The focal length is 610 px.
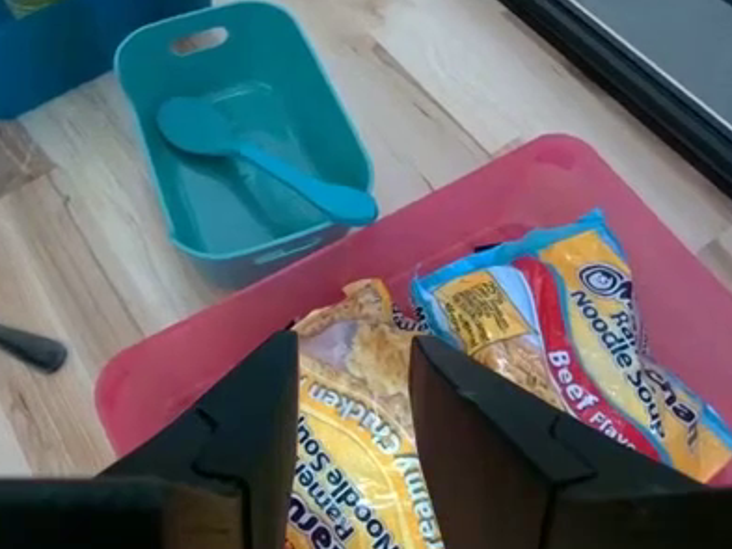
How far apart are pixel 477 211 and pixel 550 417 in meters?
0.244

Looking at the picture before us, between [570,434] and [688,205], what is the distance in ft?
1.162

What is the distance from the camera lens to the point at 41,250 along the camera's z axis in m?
0.325

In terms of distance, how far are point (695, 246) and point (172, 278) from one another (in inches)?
11.73

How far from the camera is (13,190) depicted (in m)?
0.339

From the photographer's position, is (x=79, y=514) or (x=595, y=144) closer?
(x=79, y=514)

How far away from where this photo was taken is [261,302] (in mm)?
270

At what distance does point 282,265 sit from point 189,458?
0.239 metres

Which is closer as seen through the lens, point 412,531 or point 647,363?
point 412,531

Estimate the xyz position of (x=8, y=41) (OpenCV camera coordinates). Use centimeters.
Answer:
(-20.1, -13.1, 31.5)

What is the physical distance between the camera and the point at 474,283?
28.8 centimetres

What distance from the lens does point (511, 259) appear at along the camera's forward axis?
30.3cm

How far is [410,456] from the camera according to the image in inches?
9.97

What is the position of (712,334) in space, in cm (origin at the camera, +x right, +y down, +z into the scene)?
(15.3, 2.6, 28.8)

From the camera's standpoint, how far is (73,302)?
0.314m

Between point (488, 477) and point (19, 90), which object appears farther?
point (19, 90)

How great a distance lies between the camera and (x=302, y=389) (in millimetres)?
269

